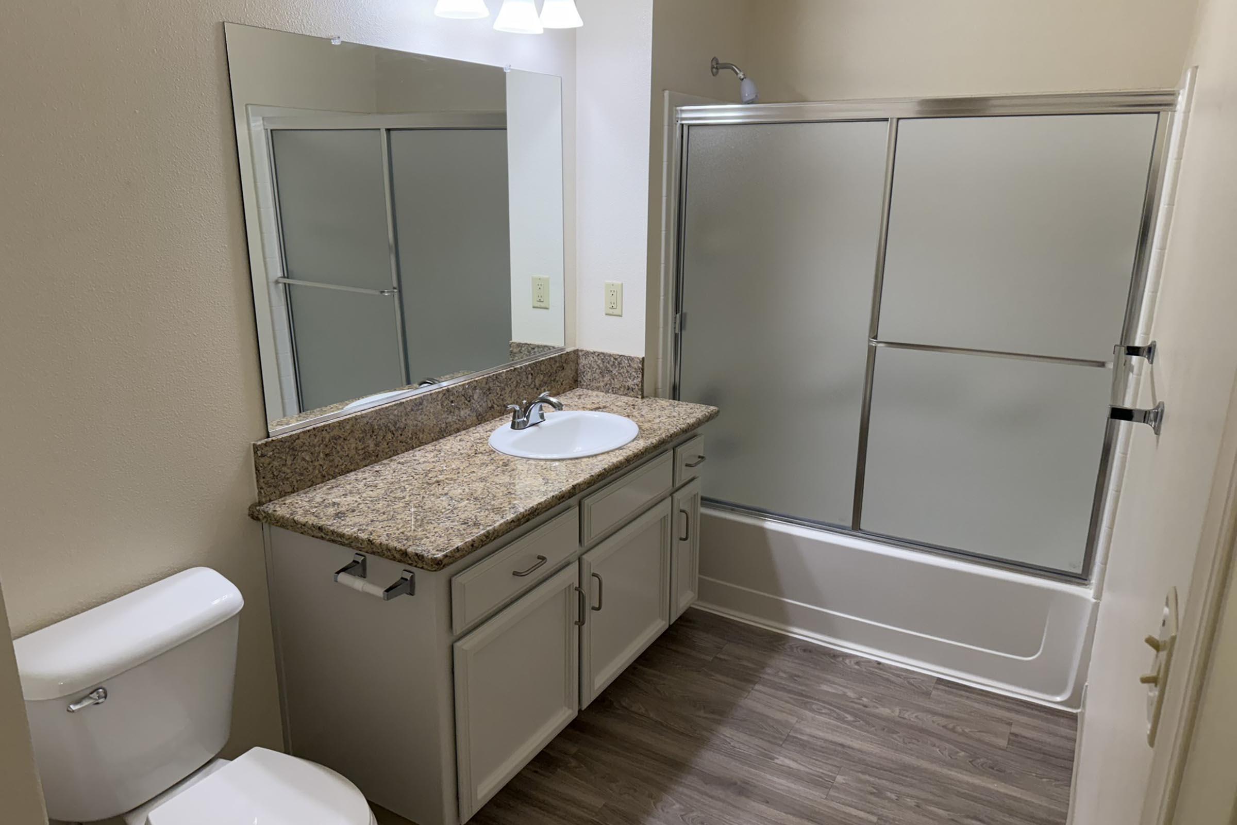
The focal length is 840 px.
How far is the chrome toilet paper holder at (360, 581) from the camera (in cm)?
176.5
